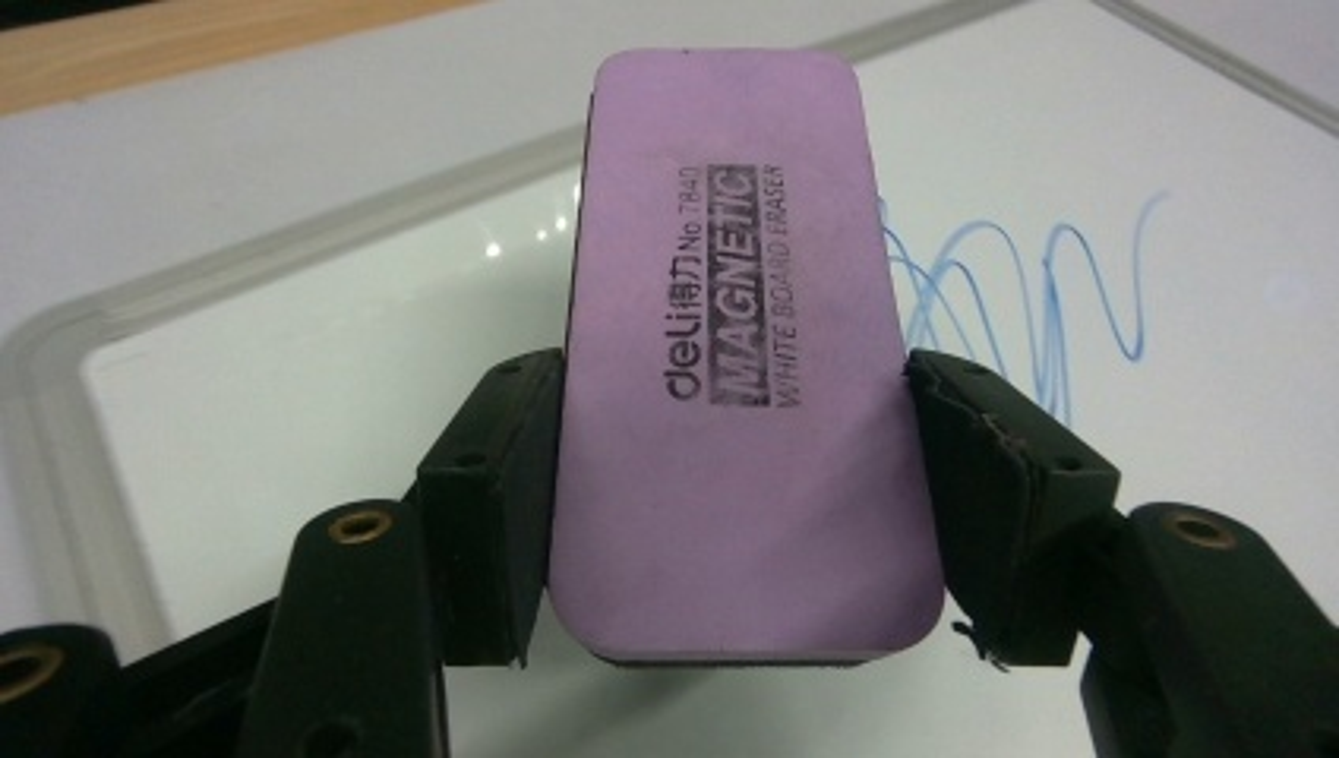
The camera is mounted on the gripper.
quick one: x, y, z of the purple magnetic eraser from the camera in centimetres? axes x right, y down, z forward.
(0.9, 2.0, 7.8)

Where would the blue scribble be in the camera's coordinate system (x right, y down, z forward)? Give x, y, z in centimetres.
(8.9, -3.5, 21.3)

